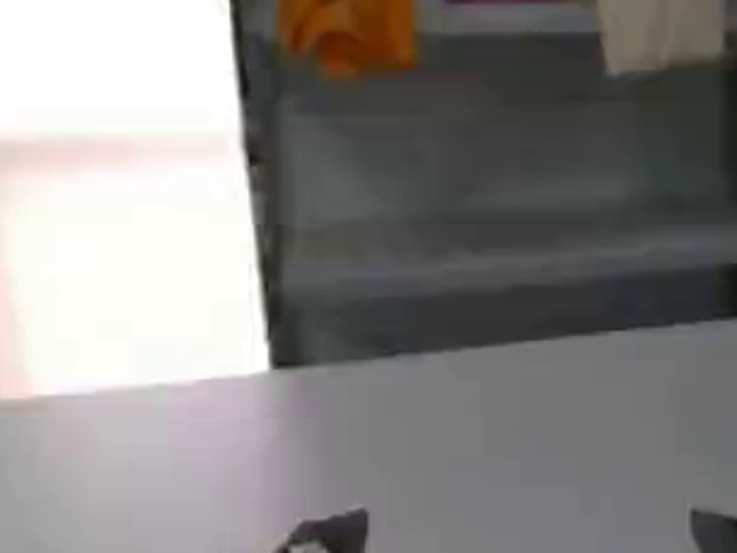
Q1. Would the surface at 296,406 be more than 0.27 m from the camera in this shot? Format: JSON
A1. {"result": true}

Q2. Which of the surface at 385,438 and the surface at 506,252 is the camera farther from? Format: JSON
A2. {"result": "surface at 506,252"}

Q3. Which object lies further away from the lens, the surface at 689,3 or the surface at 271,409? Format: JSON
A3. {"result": "surface at 689,3"}

